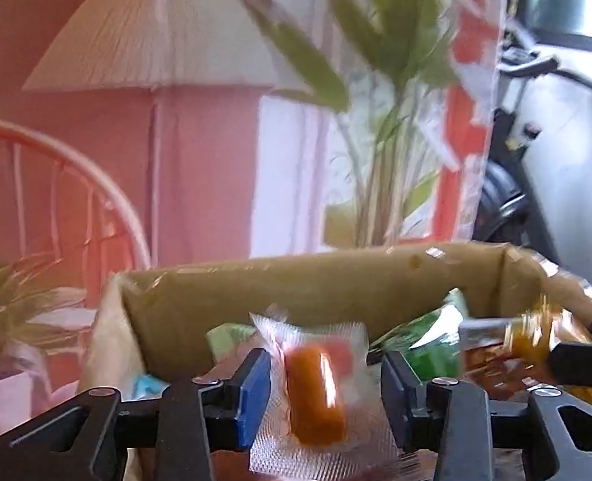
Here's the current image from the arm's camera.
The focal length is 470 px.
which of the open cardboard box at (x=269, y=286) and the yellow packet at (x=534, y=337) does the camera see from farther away That's the open cardboard box.
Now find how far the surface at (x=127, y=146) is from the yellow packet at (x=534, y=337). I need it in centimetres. I'd say 33.9 centimeters.
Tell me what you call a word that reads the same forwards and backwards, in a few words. A palindrome
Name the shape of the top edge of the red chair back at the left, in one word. Curved
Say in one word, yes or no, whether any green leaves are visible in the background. Yes
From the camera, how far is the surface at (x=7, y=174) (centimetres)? Its depth is about 32.8 centimeters.
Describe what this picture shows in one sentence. A black gripper is positioned around a clear packet with orange contents over an open cardboard box of colorful packages, with a pinkish-red backdrop and tall green leaves behind it.
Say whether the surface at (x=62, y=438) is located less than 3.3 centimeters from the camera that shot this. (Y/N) N
